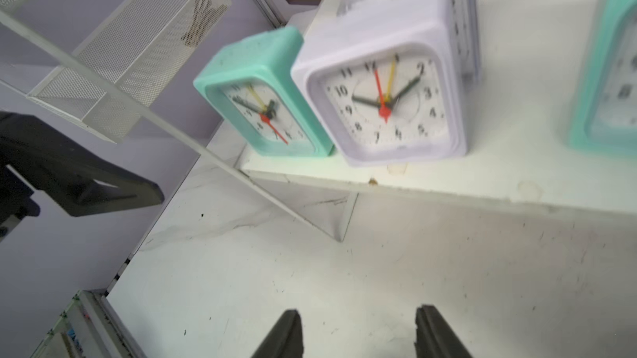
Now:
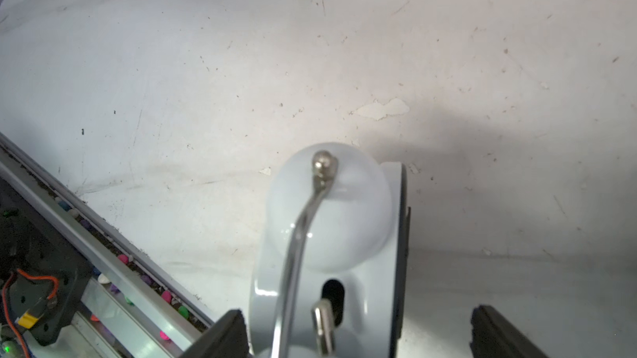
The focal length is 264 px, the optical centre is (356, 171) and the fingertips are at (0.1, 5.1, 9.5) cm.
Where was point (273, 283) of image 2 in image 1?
out of view
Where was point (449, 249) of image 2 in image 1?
out of view
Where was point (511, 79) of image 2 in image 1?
[471, 317]
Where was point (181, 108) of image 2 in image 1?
[256, 319]
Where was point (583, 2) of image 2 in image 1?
[506, 265]
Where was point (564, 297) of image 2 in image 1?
out of view
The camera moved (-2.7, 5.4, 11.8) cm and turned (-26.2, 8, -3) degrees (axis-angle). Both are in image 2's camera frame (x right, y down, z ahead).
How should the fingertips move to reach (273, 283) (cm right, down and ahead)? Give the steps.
Match in image 1: out of view, so can't triangulate
Depth ≈ 7.8 cm
Right of the camera ≈ -2.5 cm
Down from the camera ≈ 3.1 cm
Offset = (right, down, depth) − fingertips = (-2.5, 3.1, 7.8) − (0.1, 5.1, 9.5) = (-2.6, -2.0, -1.7) cm
Would closing now pinch that exact spot? no
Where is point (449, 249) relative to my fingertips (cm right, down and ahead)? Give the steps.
Match in image 1: out of view, so can't triangulate
Depth ≈ 14.9 cm
Right of the camera ≈ 5.2 cm
Down from the camera ≈ 4.1 cm
Offset = (right, down, depth) − fingertips = (5.2, 4.1, 14.9) − (0.1, 5.1, 9.5) = (5.1, -1.0, 5.4) cm
Would closing now pinch that exact spot? no
